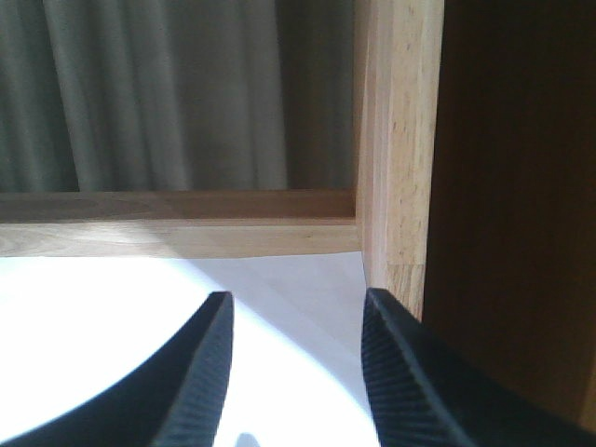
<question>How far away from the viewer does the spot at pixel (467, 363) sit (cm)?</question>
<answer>roughly 8.4 cm</answer>
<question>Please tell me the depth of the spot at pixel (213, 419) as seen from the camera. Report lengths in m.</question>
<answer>roughly 0.095 m</answer>
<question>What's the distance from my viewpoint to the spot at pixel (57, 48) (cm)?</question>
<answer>roughly 52.3 cm</answer>
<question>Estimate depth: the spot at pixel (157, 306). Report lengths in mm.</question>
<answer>roughly 319 mm</answer>
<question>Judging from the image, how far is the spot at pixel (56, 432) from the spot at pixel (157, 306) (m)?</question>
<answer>roughly 0.269 m</answer>
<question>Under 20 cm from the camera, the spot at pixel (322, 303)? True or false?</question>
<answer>false</answer>
